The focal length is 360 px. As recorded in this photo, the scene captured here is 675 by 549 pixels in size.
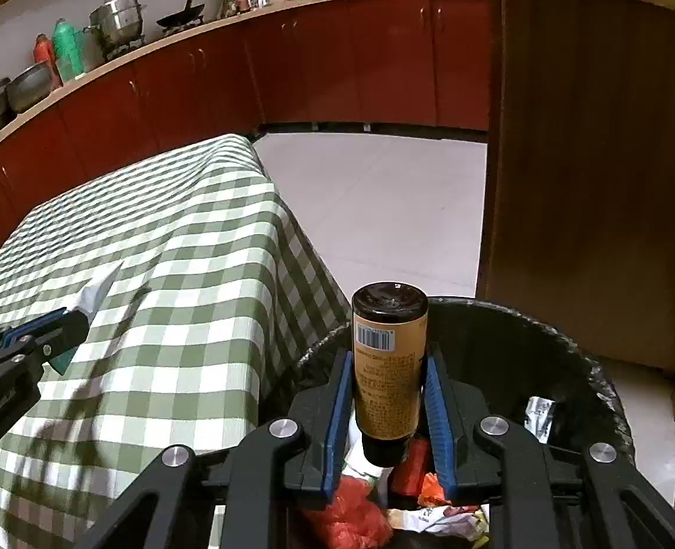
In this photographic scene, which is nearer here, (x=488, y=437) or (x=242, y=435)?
(x=488, y=437)

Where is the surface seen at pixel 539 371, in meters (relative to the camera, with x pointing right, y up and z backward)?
(0.139, -0.070, -0.218)

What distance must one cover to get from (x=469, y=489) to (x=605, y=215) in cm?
53.6

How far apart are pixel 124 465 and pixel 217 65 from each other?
1940mm

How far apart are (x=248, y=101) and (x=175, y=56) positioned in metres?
0.58

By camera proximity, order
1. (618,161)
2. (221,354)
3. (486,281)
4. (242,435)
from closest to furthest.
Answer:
(242,435) → (221,354) → (618,161) → (486,281)

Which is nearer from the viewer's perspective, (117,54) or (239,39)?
(117,54)

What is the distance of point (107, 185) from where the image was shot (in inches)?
18.34

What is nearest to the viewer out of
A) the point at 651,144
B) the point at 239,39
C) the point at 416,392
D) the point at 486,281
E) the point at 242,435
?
the point at 416,392

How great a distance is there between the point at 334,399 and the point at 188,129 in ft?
5.92

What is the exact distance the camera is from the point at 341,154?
5.550 ft

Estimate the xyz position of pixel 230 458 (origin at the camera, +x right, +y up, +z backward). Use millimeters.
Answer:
(-27, -43, -76)

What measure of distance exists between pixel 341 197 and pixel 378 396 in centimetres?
133.8

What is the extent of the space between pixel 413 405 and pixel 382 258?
1015 mm

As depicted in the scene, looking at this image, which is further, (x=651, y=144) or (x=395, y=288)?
(x=651, y=144)

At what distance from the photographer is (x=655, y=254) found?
1.340 ft

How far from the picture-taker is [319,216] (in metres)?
1.34

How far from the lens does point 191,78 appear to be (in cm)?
147.5

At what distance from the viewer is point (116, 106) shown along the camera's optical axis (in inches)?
46.82

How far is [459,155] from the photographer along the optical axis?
1.49 metres

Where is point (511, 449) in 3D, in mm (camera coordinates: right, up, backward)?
(37, -39, -66)

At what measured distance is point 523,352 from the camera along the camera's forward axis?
0.742ft

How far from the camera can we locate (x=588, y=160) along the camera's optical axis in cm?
39.0
